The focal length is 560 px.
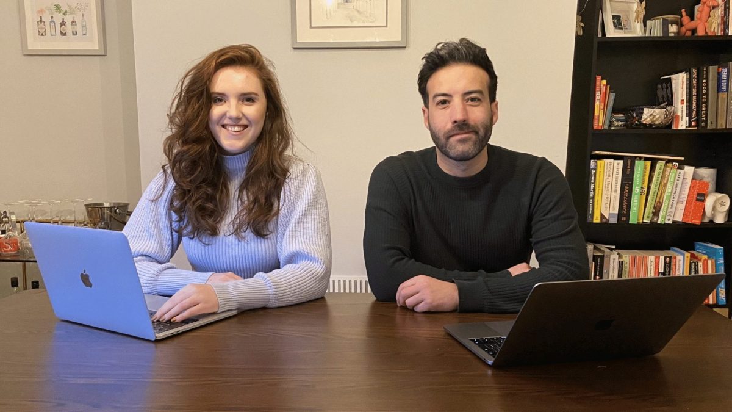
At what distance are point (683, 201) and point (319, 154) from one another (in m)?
1.67

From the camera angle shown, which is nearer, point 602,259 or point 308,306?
point 308,306

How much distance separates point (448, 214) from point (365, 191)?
103 cm

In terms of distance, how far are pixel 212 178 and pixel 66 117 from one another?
1.74 meters

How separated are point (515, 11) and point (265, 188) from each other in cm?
154

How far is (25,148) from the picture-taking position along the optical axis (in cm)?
287

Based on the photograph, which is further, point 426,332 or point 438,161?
point 438,161

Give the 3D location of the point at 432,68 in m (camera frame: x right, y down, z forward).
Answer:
(0.19, -0.40, 1.63)

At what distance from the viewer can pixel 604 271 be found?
2633mm

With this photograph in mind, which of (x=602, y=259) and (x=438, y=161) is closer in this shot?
(x=438, y=161)

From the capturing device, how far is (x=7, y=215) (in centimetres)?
261

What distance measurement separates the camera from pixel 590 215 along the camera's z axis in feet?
8.32

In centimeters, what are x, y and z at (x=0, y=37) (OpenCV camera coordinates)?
(-181, -84, 279)

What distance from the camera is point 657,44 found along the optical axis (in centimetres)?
265

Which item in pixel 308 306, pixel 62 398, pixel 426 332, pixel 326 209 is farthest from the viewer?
pixel 326 209

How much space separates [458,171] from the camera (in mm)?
1598

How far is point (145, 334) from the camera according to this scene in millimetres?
1031

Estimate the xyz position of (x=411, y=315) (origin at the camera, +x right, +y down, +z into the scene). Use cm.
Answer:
(10, 23, 121)

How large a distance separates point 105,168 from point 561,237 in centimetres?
234

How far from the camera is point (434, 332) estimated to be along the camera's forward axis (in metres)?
1.08

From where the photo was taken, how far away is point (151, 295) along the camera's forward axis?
1.33 meters

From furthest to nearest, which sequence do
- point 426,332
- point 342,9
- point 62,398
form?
point 342,9, point 426,332, point 62,398

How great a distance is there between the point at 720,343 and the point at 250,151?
3.88 ft
